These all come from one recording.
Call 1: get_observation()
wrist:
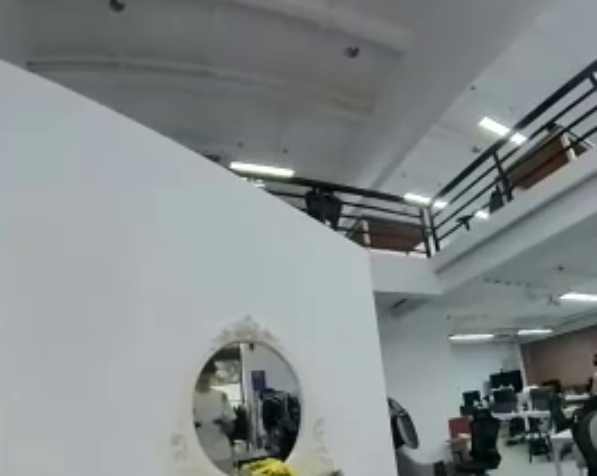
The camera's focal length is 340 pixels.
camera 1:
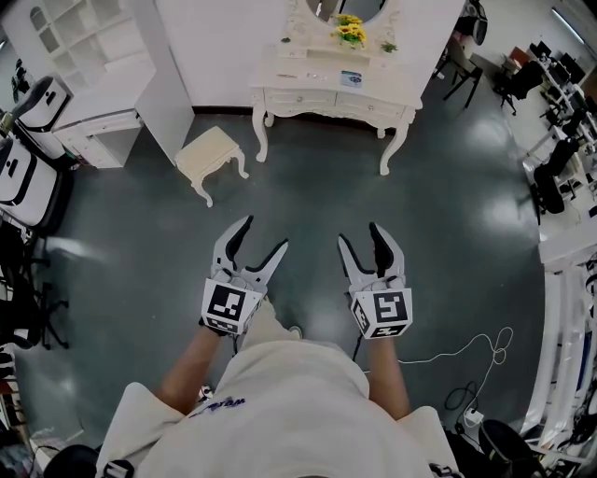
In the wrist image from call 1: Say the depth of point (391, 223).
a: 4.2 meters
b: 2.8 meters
a
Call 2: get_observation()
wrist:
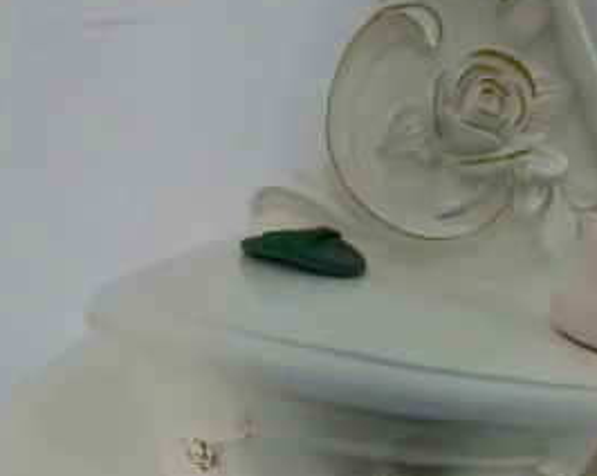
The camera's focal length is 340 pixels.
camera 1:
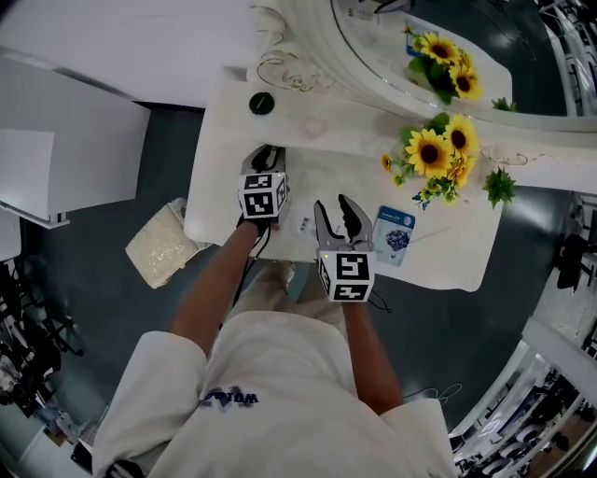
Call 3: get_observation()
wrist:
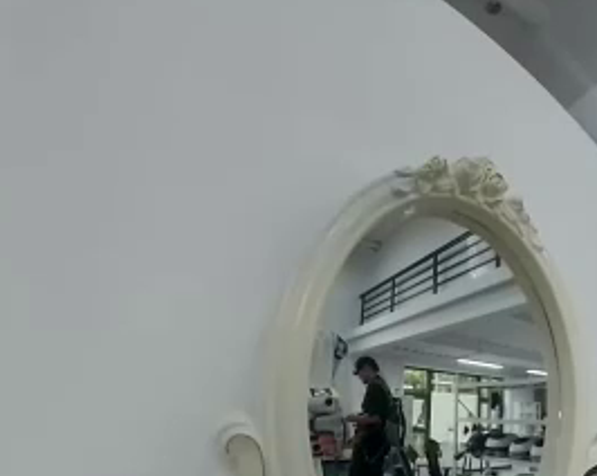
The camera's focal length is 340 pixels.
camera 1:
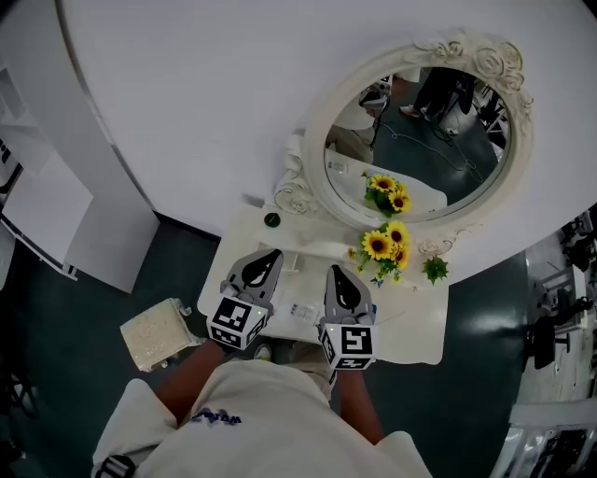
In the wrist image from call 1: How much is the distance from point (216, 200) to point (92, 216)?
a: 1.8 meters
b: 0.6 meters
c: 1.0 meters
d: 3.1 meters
b
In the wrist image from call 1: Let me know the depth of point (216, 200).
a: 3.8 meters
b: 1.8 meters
b
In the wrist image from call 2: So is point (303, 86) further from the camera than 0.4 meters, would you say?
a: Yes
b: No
b
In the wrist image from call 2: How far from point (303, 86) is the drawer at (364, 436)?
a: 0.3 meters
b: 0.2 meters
b
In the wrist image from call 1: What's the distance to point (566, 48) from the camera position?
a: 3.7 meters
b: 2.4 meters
a
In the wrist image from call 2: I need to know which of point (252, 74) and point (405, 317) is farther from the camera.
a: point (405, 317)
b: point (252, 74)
b
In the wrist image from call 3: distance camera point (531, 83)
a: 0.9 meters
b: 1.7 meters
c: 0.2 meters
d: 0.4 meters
a
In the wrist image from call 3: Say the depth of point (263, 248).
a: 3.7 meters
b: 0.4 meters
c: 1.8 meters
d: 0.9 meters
b
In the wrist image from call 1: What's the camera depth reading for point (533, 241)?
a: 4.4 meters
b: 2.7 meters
b
